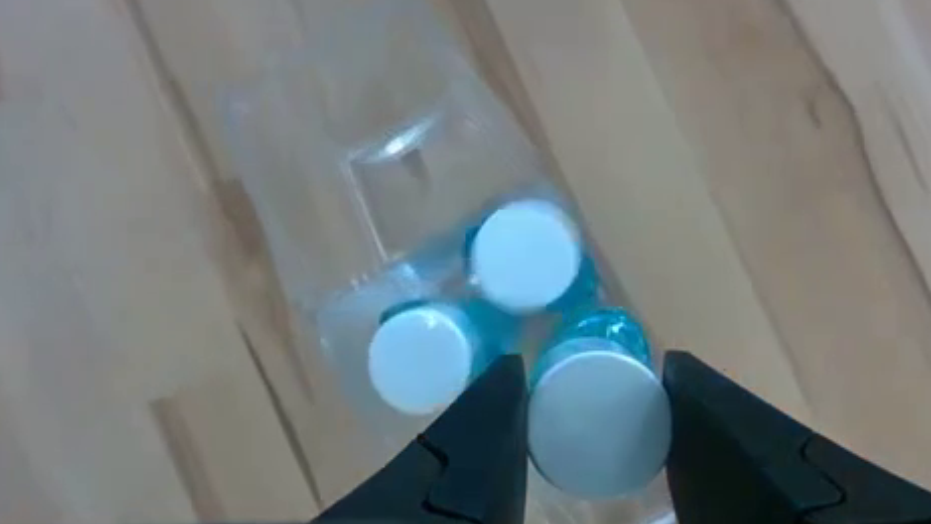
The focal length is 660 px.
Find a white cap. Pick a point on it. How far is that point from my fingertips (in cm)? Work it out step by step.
Where the fingertips would meet: pixel (606, 389), depth ≈ 10.9 cm
White cap: pixel (526, 250), depth ≈ 15.6 cm
Ahead = object depth − fingertip depth = 15.6 − 10.9 = 4.7 cm
Right of the fingertips ≈ -1.4 cm
Down from the fingertips ≈ -2.5 cm
Distance = √(ahead² + right² + down²) = √(4.7² + (-1.4)² + (-2.5)²) = 5.5 cm
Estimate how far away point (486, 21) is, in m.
0.24
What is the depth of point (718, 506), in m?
0.08
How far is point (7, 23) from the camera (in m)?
0.24
